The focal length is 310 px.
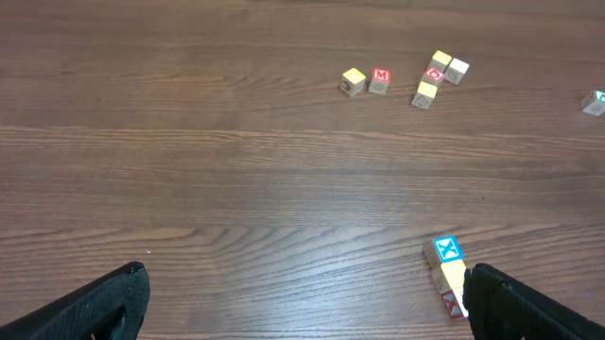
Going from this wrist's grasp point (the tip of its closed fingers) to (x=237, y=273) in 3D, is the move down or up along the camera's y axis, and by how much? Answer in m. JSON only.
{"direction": "down", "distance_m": 0.091}

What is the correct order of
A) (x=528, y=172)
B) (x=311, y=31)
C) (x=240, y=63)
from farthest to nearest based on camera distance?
(x=311, y=31) → (x=240, y=63) → (x=528, y=172)

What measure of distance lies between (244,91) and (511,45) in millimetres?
586

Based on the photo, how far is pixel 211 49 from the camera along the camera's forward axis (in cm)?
57.7

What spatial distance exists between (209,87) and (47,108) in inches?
9.77

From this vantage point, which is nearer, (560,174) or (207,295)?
(207,295)

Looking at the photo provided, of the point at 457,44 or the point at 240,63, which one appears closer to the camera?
the point at 240,63

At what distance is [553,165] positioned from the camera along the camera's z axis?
1.628 feet

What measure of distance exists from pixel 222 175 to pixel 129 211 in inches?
5.00

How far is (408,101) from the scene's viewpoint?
54.6 centimetres

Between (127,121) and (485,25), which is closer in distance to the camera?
(127,121)

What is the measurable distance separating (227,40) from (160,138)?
9.96 inches

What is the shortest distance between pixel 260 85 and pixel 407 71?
0.284 m

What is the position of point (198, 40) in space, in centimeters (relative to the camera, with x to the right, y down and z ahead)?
(-20.4, -25.1, 58.7)

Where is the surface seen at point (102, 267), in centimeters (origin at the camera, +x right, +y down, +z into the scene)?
(-23.9, 11.5, 36.0)

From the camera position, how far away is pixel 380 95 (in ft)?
1.796

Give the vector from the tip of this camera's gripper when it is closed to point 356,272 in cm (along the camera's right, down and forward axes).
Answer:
(6.7, 9.3, 28.8)

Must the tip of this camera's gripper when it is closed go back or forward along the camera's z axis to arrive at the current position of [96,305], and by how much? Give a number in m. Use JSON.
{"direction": "back", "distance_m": 0.024}

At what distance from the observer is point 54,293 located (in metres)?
0.342

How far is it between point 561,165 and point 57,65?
86.6cm

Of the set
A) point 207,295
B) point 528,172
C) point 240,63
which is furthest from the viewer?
point 240,63

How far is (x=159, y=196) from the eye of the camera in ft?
1.356

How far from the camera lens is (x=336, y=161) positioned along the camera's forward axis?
1.532 feet

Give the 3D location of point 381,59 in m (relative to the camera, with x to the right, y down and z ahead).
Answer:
(0.152, -0.217, 0.600)

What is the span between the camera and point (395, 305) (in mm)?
366

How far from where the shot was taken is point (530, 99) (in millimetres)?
575

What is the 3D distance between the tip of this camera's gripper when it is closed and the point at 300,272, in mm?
297
